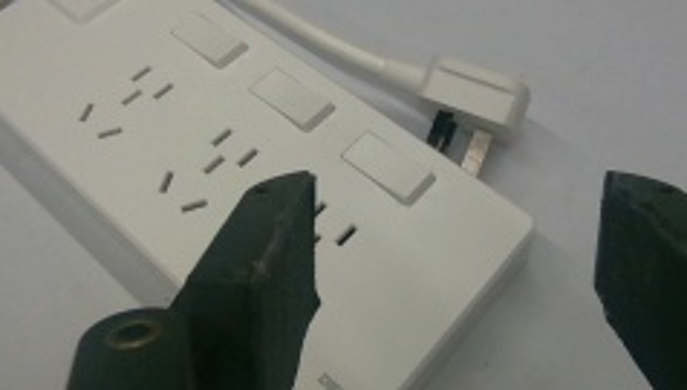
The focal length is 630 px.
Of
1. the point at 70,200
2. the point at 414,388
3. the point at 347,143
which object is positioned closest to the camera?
the point at 414,388

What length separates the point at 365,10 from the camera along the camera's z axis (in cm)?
27.2

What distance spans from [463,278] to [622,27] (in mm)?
151

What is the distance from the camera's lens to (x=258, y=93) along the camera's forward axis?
218mm

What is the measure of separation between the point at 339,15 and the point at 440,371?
0.516 feet

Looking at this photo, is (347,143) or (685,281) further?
(347,143)

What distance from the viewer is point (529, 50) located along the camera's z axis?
25.4 centimetres

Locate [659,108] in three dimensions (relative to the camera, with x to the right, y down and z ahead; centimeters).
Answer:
(12.4, -3.4, 23.5)

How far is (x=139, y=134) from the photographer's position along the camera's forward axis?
0.21m

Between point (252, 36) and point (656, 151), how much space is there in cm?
15.6

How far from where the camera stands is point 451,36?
26.1 cm

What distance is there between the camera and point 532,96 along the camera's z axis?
0.24m

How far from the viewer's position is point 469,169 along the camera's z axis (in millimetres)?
215

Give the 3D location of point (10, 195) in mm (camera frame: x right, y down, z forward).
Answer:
(-119, 0, 236)

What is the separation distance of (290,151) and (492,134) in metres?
0.07

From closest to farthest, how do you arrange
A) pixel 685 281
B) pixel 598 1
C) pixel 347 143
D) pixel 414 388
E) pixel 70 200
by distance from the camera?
1. pixel 685 281
2. pixel 414 388
3. pixel 347 143
4. pixel 70 200
5. pixel 598 1

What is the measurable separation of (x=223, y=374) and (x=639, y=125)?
20.9cm

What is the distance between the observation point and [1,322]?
21.1cm

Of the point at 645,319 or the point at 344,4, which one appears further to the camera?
the point at 344,4

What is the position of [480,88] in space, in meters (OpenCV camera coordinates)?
(0.045, -0.035, 0.203)

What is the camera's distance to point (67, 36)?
0.24 metres

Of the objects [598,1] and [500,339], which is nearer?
[500,339]

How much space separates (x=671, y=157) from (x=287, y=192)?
18.3 centimetres
